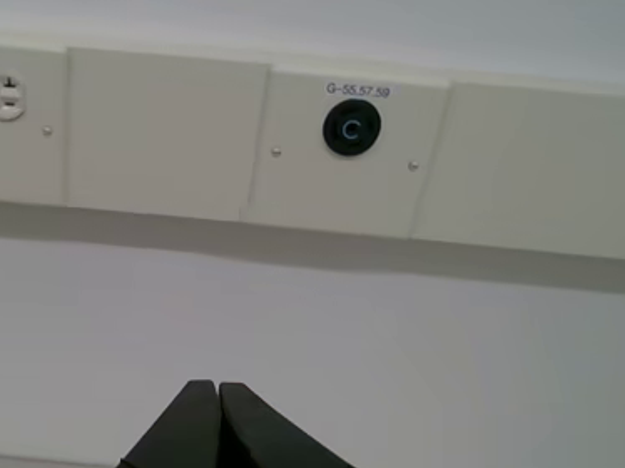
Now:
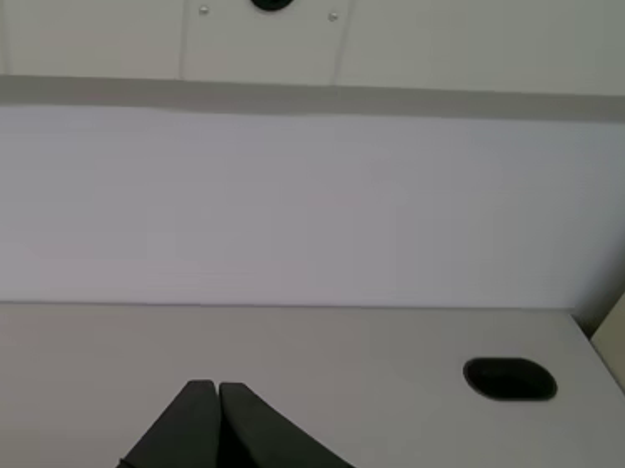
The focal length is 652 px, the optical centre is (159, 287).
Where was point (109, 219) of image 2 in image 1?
[155, 372]
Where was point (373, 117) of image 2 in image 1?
[451, 279]
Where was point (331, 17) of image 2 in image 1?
[411, 166]
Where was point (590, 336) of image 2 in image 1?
out of view
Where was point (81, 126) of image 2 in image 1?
[135, 268]
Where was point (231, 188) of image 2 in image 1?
[292, 346]
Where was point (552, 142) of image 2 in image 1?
out of view
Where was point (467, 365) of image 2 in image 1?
out of view
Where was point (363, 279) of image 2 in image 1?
[437, 463]
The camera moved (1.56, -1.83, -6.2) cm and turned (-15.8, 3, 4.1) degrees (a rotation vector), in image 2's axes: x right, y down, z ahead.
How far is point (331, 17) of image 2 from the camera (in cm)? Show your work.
Same point in image 1: (411, 166)
Lens distortion: small
With the camera's turn undone = (411, 166) rotated by (15.8, -3, -4.1) degrees = (378, -50)
Parallax in y = -50 - 17 = -67 px
Pixels from centre = -50 - 287 = -337 px
Depth = (focal length * move down - pixels from centre * move ahead) / parallax = (652 * (-1.83) - (-337) * (-6.2)) / (-67) = (-1193.16 - 2089.4) / (-67) = -3282.56 / (-67) = 49.0 cm
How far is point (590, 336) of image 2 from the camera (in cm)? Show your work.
Same point in image 1: out of view, so can't triangulate
Estimated depth: about 76.3 cm
